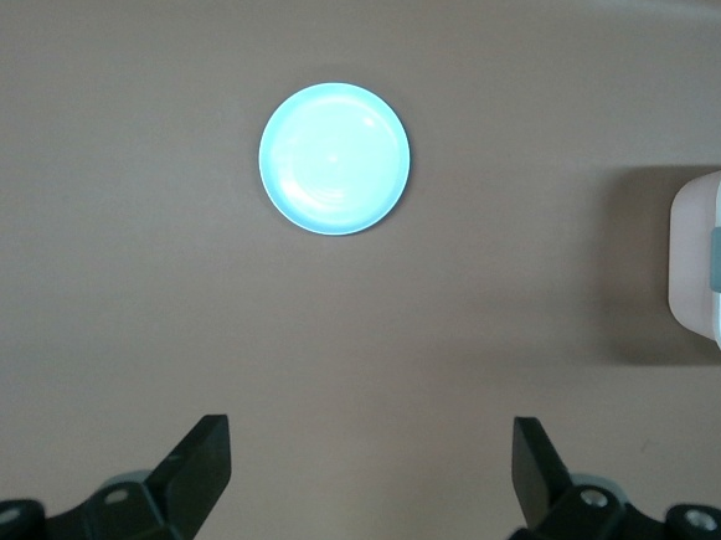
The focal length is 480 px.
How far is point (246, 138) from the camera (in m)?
0.61
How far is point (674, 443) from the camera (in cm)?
63.0
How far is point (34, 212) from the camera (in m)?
0.61
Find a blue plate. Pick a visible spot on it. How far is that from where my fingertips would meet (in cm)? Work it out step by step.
Where the fingertips would meet: at (370, 444), depth ≈ 16.4 cm
Blue plate: at (334, 157), depth ≈ 60.5 cm
Ahead = object depth - fingertip depth = 60.5 - 16.4 = 44.1 cm
Right of the fingertips ≈ -7.4 cm
Down from the fingertips ≈ -19.5 cm
Distance = √(ahead² + right² + down²) = √(44.1² + (-7.4)² + (-19.5)²) = 48.8 cm
